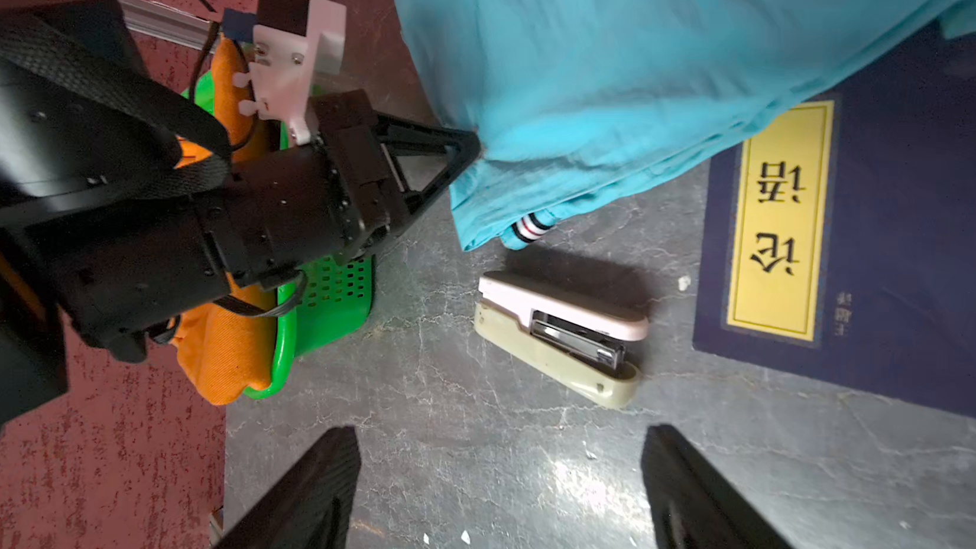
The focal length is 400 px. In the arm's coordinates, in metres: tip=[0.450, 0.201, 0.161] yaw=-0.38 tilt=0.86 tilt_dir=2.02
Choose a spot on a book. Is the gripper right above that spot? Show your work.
Book: at (916, 245)
Going straight down, the gripper lands at: (682, 349)
Offset right in the image ≈ 0.086 m
Offset up in the image ≈ 0.048 m
Image right, in the arm's axes = (cos(yaw), sin(yaw)) = (cos(-0.38), sin(-0.38)) = (0.929, -0.371)
Image up, in the arm's axes = (-sin(yaw), cos(yaw)) = (0.371, 0.929)
Move = offset right × image right + offset up × image up = 0.086 × (0.929, -0.371) + 0.048 × (0.371, 0.929) = (0.098, 0.013) m
Target = tip + move = (0.450, 0.201) + (0.098, 0.013) = (0.548, 0.214) m
Length of the move = √(0.098² + 0.013²) = 0.099 m
Lined up (within 0.02 m)? 0.099 ≥ 0.02, so no
